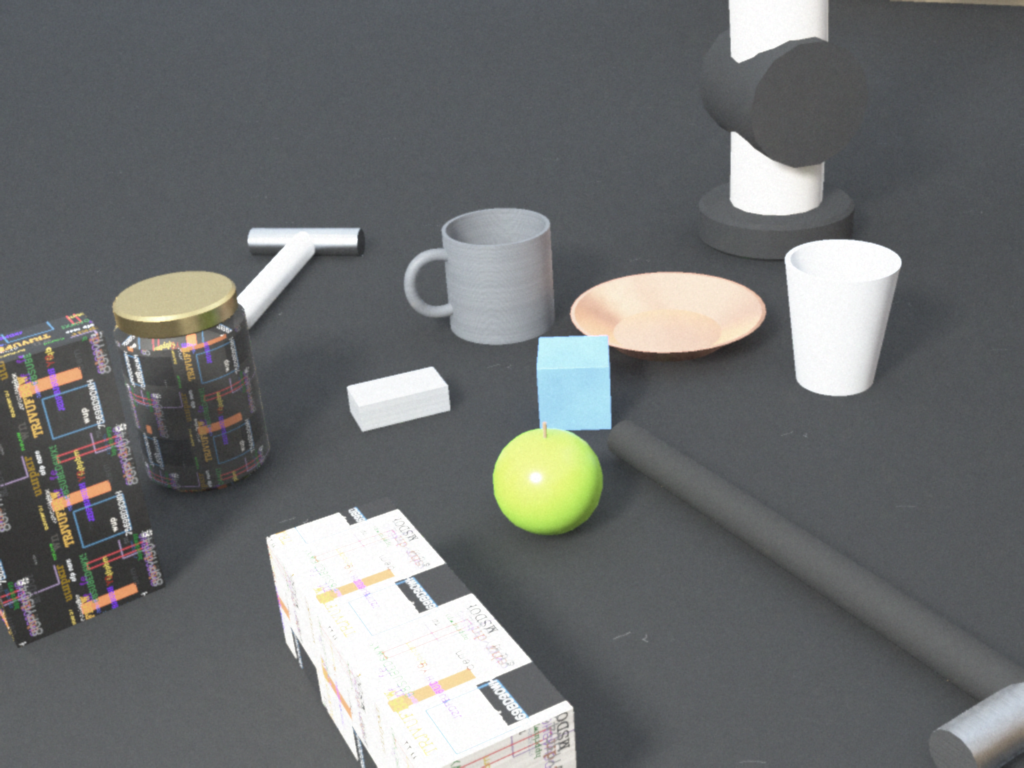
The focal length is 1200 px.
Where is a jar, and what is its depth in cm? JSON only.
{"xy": [191, 380], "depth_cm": 75.3}
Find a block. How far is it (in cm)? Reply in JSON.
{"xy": [398, 399], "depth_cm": 85.2}
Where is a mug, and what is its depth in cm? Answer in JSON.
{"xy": [492, 276], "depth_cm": 94.0}
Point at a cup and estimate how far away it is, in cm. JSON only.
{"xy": [839, 312], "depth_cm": 81.8}
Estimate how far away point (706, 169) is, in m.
1.331
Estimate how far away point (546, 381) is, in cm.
82.0
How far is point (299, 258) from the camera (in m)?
1.118
